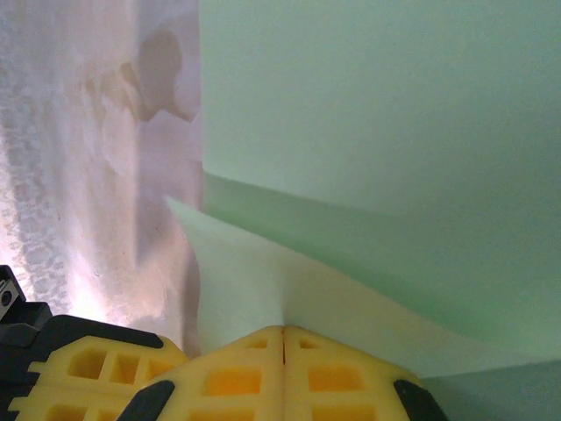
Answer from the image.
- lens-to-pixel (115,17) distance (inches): 4.7
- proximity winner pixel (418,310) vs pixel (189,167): pixel (418,310)
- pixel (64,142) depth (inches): 7.3
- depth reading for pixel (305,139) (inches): 3.0
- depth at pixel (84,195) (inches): 7.1
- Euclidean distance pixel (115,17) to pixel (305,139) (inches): 3.7
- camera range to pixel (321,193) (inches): 3.0
